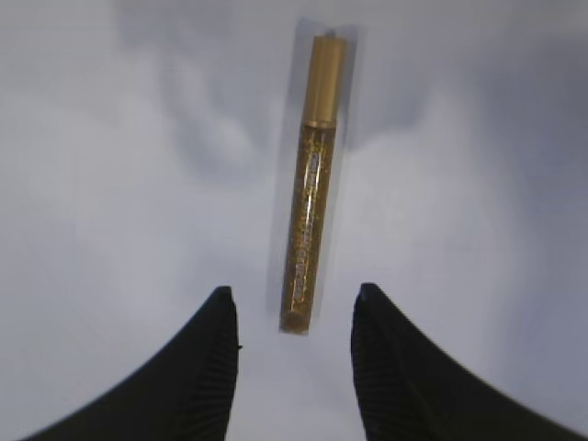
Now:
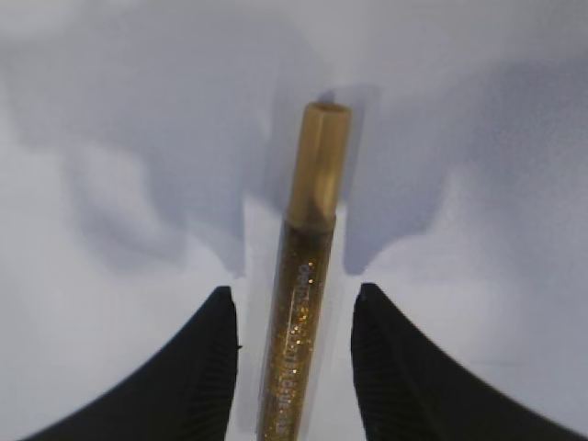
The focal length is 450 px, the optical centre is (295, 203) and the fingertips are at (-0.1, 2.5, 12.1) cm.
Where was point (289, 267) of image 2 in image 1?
[303, 156]
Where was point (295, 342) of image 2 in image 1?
[307, 217]
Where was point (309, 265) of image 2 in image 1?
[317, 154]
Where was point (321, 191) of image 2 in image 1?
[325, 98]
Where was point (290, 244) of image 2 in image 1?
[304, 138]
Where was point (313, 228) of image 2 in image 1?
[321, 125]
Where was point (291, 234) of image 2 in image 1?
[305, 131]
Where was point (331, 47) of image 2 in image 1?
out of view
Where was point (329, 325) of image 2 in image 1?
[335, 208]
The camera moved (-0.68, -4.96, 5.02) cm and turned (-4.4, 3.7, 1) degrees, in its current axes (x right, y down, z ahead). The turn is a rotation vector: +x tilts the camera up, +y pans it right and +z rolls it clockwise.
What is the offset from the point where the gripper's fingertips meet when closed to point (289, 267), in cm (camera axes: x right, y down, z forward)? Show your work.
Same point in image 1: (303, 156)
Lens distortion: small
With the camera's turn undone = (303, 156) rotated by (4.4, -3.7, -1) degrees = (273, 121)
Shift in y = 121 - 267 = -146 px
Pixels from centre = 121 - 203 = -82 px
Depth = (focal length * move down - pixels from centre * move ahead) / shift = (450 * (-4.96) - (-82) * 5.02) / (-146) = (-2232 - (-411.64)) / (-146) = -1820.36 / (-146) = 12.5 cm
Right of the camera = (x - centre x) * depth / focal length = (289 - 295) * 12.5 / 450 = -0.2 cm
Down from the camera = (y - centre y) * depth / focal length = (267 - 203) * 12.5 / 450 = 1.8 cm
Offset = (right, down, depth) - fingertips = (-0.2, 1.8, 12.5) - (-0.1, 2.5, 12.1) = (-0.1, -0.7, 0.4) cm
Between the fingers? maybe
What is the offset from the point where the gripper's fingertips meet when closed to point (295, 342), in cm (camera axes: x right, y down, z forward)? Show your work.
Same point in image 1: (307, 217)
Lens distortion: small
With the camera's turn undone = (307, 217) rotated by (4.4, -3.7, -1) degrees = (278, 182)
Shift in y = 182 - 342 = -160 px
Pixels from centre = 182 - 203 = -21 px
Depth = (focal length * move down - pixels from centre * move ahead) / shift = (450 * (-4.96) - (-21) * 5.02) / (-160) = (-2232 - (-105.42)) / (-160) = -2126.58 / (-160) = 13.3 cm
Right of the camera = (x - centre x) * depth / focal length = (295 - 295) * 13.3 / 450 = 0.0 cm
Down from the camera = (y - centre y) * depth / focal length = (342 - 203) * 13.3 / 450 = 4.1 cm
Offset = (right, down, depth) - fingertips = (0.0, 4.1, 13.3) - (-0.1, 2.5, 12.1) = (0.1, 1.6, 1.2) cm
Between the fingers? no
